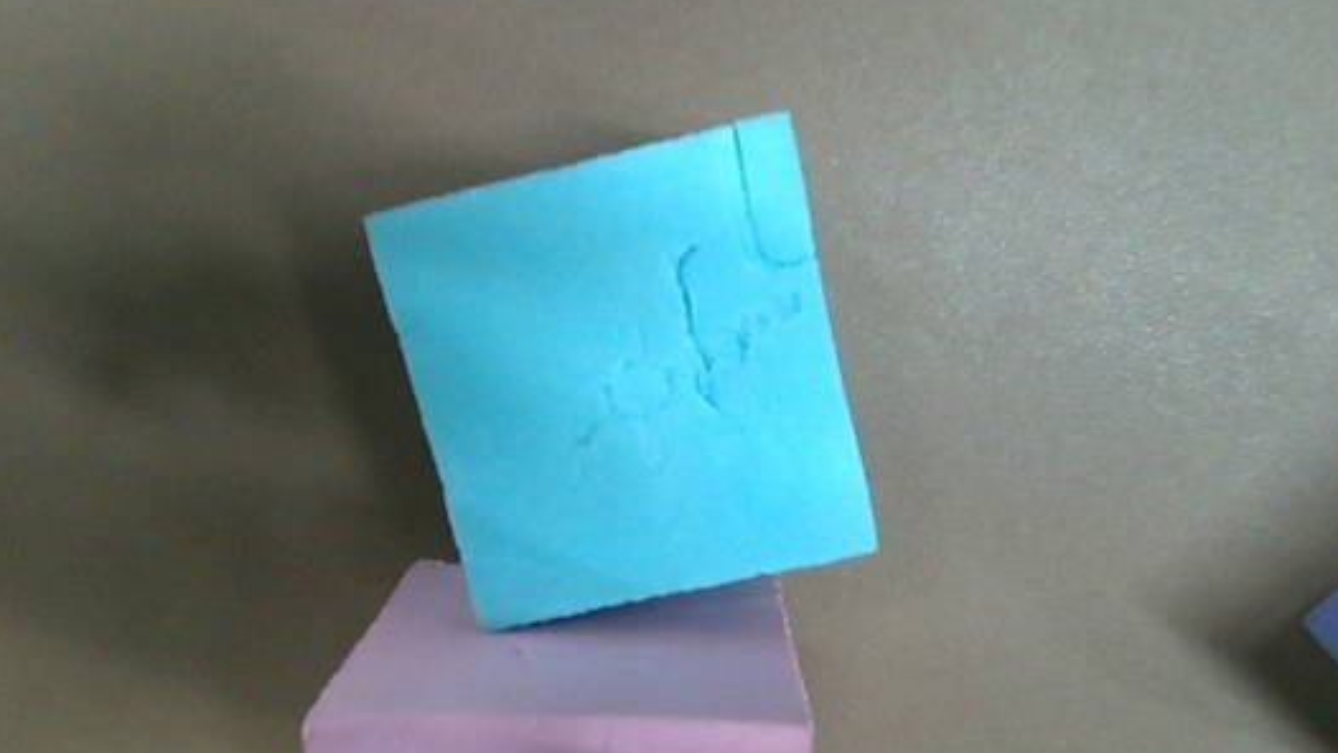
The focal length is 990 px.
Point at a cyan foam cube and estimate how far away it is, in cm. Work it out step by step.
Position in the image: (614, 324)
Endpoints: (576, 166), (681, 588)
Span in pixels = sqrt((681 - 576)**2 + (588 - 166)**2) = 435 px
Actual span ~ 5.8 cm
Depth = focal length * actual span / span in pixels = 990 * 5.8 / 435 = 13.2 cm
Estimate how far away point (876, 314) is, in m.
0.187
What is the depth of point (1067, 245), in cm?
18.3
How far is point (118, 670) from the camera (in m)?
0.208
